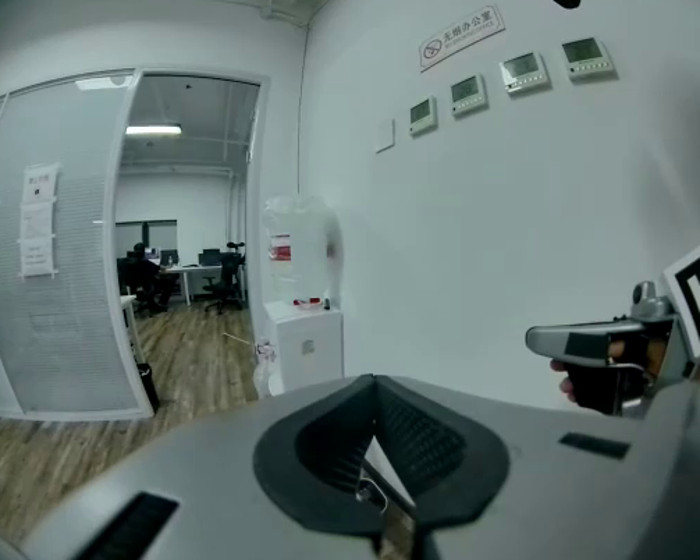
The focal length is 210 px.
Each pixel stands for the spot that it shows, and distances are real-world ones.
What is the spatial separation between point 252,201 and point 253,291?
0.603 meters

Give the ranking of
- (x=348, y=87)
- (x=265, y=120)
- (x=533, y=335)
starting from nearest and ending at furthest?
(x=533, y=335)
(x=348, y=87)
(x=265, y=120)

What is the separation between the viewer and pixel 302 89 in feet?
3.882

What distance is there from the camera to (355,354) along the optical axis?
0.844 m

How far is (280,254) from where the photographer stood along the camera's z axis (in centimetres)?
79.6

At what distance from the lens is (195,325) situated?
2.866 meters

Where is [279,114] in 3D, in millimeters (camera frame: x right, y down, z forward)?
(-520, -1146, 1221)

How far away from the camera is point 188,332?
2607 mm

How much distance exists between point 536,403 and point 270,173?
163.5cm

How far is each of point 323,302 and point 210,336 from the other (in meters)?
2.480

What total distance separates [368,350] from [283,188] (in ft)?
3.678

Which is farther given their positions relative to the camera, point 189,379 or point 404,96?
point 189,379

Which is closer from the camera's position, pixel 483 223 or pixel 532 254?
pixel 532 254

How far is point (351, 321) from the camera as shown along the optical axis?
2.766ft

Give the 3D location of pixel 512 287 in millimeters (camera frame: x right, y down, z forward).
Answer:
(306, 16, 331)

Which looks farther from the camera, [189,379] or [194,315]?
[194,315]

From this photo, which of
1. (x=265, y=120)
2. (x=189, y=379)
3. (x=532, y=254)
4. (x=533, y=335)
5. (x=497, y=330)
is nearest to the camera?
(x=533, y=335)

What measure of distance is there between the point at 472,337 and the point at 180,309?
4746 mm

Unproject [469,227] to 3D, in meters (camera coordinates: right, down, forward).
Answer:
(0.252, -0.111, 0.396)

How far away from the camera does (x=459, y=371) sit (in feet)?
1.456

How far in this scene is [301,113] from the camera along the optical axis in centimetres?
119.1

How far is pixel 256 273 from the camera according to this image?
1.357 meters

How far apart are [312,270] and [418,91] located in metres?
0.710
